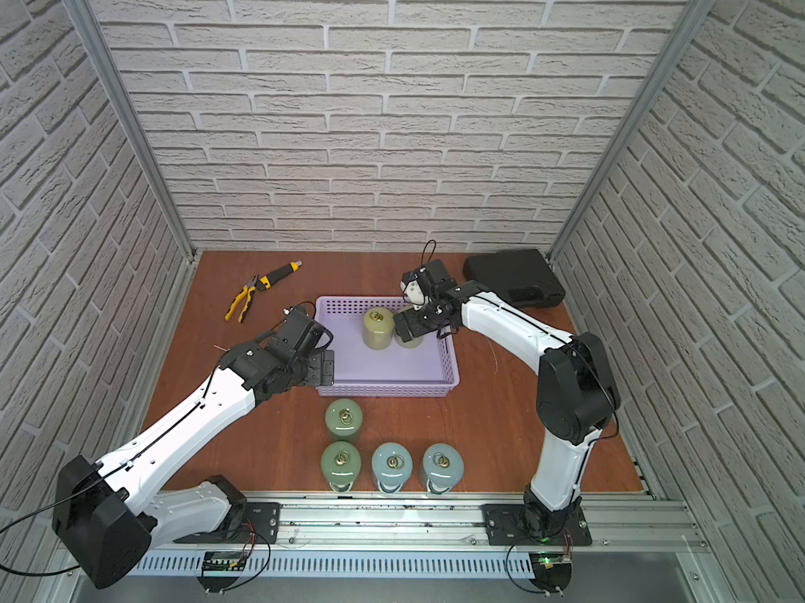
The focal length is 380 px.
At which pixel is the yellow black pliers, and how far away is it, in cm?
(249, 288), 111.4 cm
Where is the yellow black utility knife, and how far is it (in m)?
(265, 282), 1.128 m
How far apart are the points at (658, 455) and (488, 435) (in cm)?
37.1
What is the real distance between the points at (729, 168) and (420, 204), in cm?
65.1
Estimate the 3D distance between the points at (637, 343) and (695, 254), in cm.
25.2
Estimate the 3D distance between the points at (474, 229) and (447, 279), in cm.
51.9
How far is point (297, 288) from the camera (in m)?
1.155
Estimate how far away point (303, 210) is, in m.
1.147
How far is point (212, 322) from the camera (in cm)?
105.7
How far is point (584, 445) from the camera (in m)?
0.551
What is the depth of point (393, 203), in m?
1.128
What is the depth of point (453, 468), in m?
0.750
